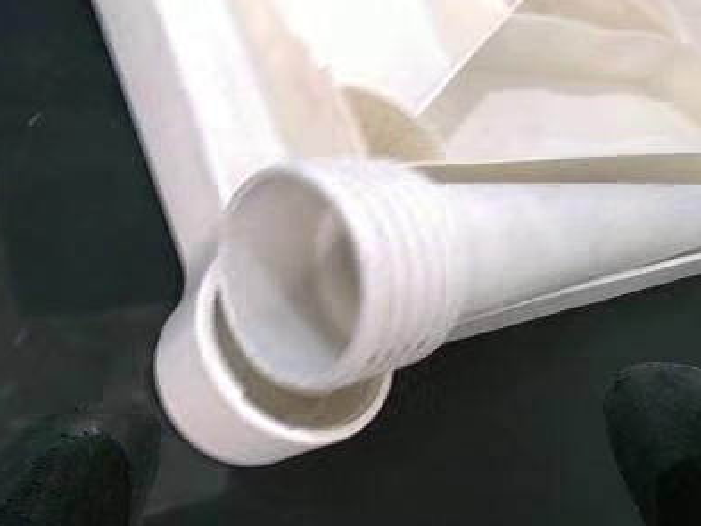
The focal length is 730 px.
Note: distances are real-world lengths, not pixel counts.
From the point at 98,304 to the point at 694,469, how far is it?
0.139 m

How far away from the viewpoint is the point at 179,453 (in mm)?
168

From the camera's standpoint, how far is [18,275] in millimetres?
168

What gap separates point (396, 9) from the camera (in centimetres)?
26.5

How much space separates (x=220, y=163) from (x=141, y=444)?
0.350ft

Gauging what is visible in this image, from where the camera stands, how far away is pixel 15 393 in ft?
0.509

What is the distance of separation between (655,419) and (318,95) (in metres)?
0.152

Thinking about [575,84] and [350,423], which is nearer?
[350,423]

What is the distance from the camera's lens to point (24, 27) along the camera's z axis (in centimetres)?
19.9

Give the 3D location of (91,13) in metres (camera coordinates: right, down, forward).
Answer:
(-0.074, -0.071, 0.214)

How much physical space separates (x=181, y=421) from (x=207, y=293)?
0.102 ft

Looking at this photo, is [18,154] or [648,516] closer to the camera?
[648,516]

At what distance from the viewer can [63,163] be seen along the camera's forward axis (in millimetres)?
187

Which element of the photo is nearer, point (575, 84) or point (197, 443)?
point (197, 443)

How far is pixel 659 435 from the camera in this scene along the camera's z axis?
0.275 ft

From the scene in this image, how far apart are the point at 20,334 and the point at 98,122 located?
65mm

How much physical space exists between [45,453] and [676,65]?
0.356m

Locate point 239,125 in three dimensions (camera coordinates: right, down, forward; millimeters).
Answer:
(-29, -36, 195)

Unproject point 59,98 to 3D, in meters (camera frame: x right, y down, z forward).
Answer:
(-0.077, -0.043, 0.195)

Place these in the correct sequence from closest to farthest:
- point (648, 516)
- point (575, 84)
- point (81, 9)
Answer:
point (648, 516), point (81, 9), point (575, 84)

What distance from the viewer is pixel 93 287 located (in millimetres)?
176

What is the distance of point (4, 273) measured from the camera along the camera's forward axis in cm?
16.6

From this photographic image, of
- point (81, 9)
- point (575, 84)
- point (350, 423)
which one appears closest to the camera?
point (350, 423)
